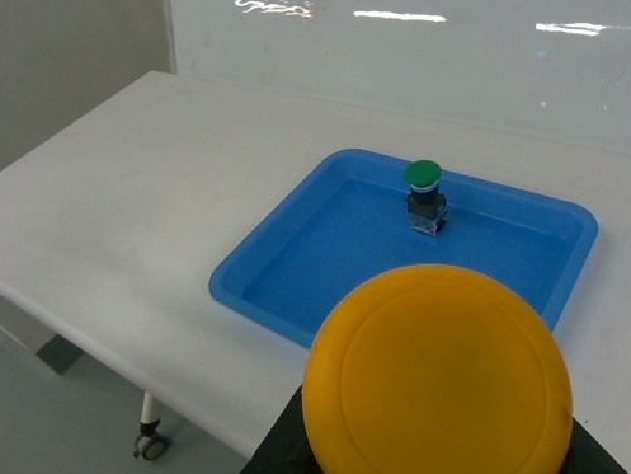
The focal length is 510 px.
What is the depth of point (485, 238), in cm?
53.1
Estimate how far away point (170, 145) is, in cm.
79.1
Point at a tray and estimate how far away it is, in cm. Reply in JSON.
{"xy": [340, 231], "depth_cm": 57.8}
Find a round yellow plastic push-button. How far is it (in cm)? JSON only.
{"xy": [436, 388], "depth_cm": 7.0}
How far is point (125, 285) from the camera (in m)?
0.59
